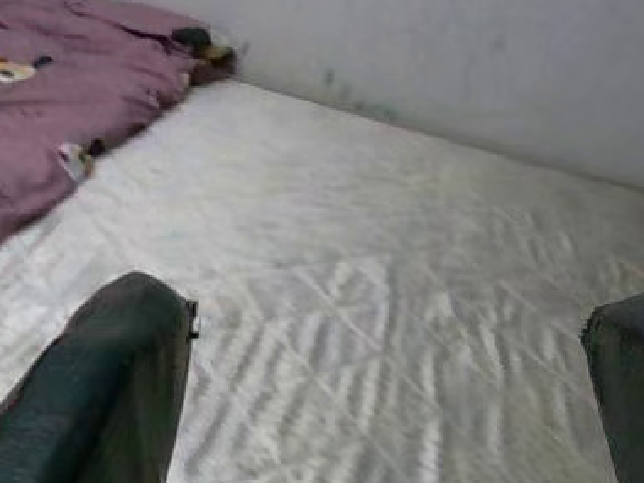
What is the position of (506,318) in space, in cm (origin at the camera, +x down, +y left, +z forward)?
(10.0, -23.8, 88.7)

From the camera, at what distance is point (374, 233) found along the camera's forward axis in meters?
1.01

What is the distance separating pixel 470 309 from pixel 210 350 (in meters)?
0.36

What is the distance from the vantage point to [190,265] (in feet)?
2.75

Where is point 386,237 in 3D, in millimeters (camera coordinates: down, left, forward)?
(-5, -94, 1012)

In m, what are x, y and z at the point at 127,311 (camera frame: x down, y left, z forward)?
(0.009, 0.024, 0.084)

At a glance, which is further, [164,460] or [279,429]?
[279,429]

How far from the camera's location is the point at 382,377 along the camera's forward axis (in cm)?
73.0

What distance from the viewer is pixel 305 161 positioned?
1.19m

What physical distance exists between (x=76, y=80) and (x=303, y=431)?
80.2 cm

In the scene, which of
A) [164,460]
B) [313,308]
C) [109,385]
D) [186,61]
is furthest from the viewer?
[186,61]

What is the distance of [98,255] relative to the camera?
2.674 feet

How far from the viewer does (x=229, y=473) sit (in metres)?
0.57

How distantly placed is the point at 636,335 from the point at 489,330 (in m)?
0.79

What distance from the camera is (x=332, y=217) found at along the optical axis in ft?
3.37

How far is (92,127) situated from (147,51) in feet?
1.13

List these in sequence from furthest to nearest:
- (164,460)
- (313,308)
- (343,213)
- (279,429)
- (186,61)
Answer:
(186,61) → (343,213) → (313,308) → (279,429) → (164,460)

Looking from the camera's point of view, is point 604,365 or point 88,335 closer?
point 88,335

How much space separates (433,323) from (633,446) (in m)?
0.76

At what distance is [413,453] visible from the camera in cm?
64.3

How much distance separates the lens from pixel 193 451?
0.59m

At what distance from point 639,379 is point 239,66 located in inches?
57.79

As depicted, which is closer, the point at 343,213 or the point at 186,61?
the point at 343,213
